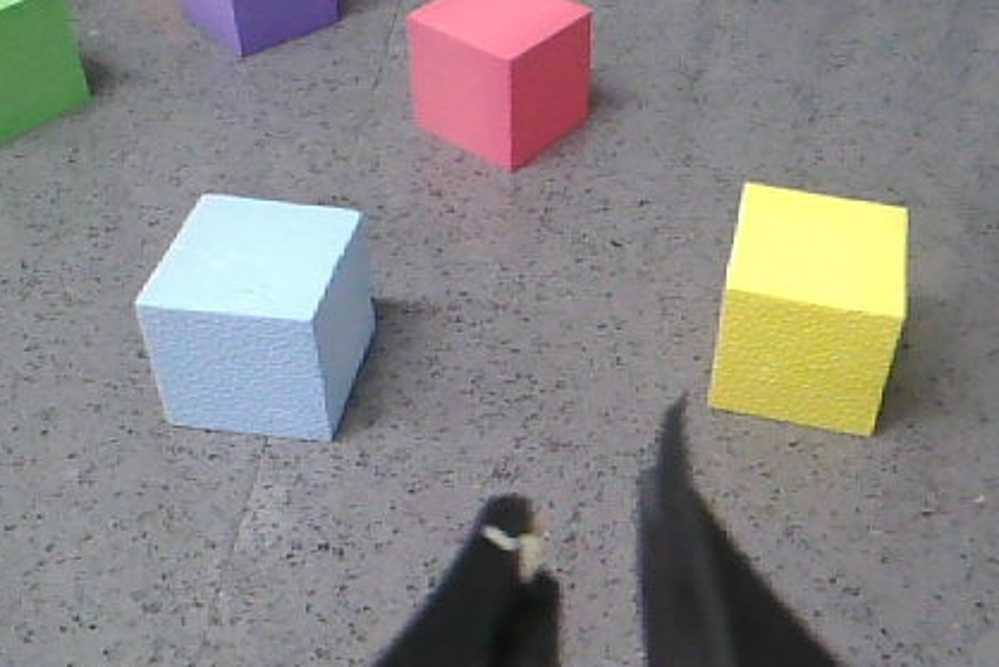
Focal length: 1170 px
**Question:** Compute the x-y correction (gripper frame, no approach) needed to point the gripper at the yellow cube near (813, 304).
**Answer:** Right: 76 mm; down: 82 mm

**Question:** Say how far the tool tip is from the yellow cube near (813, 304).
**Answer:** Approx. 286 mm

